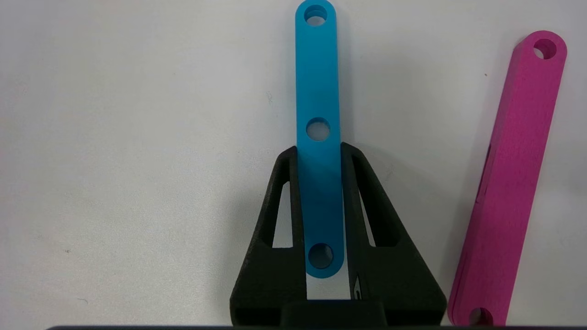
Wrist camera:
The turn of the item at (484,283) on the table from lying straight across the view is 72 deg.
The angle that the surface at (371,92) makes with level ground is 0 deg.
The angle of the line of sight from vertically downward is 8 deg.
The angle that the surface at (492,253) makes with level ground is 2 deg.
